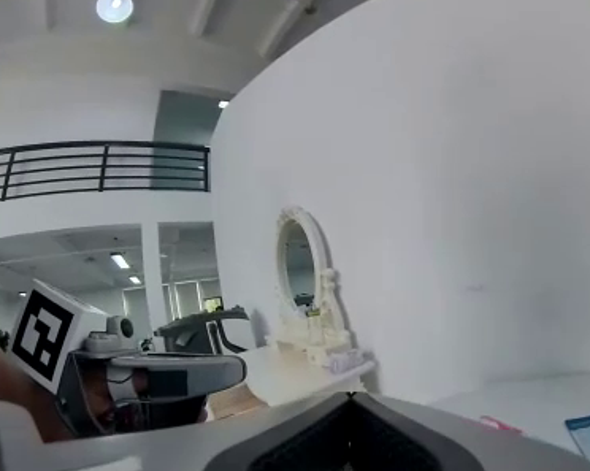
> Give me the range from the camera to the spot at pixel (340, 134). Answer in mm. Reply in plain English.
Looking through the camera, the spot at pixel (340, 134) is about 1139 mm away.
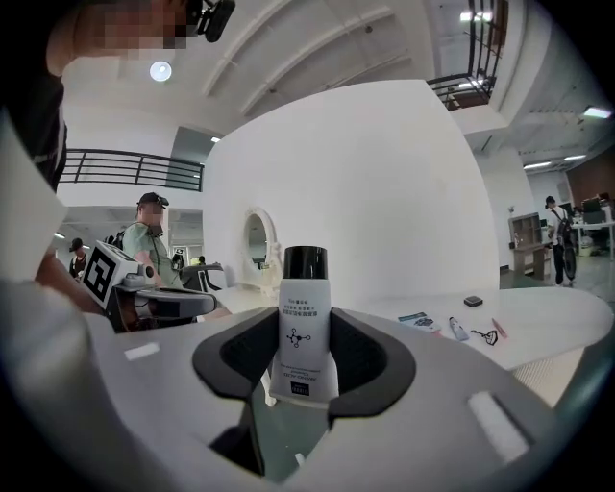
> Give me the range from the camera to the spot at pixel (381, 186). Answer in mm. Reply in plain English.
Looking through the camera, the spot at pixel (381, 186) is about 738 mm away.
